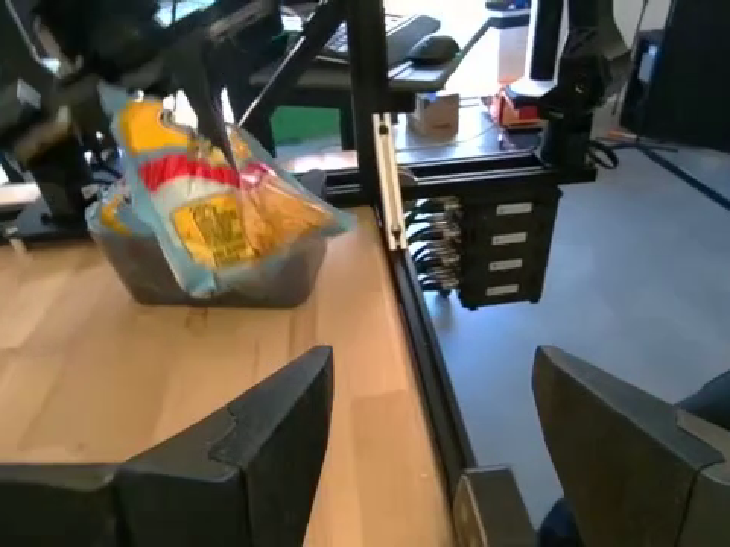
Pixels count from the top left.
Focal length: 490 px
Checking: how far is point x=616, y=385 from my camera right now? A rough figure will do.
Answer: 0.08 meters
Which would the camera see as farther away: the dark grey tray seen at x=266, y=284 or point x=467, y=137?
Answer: point x=467, y=137
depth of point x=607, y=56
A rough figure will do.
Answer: 0.53 meters
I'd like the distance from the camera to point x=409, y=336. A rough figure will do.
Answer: 0.43 meters
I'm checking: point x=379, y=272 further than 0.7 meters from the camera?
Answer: nope
